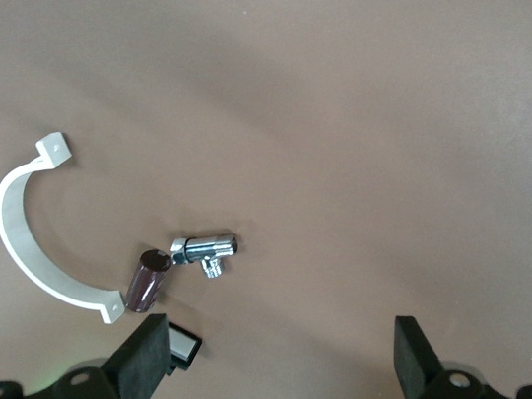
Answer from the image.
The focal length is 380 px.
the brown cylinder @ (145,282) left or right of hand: left
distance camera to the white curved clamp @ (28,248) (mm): 392
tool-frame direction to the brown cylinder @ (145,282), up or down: down
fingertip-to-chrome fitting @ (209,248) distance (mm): 196
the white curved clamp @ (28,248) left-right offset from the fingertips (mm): 277 left
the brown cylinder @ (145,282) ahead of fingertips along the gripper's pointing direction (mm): 192
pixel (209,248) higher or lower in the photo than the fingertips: higher
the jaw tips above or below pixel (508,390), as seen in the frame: above
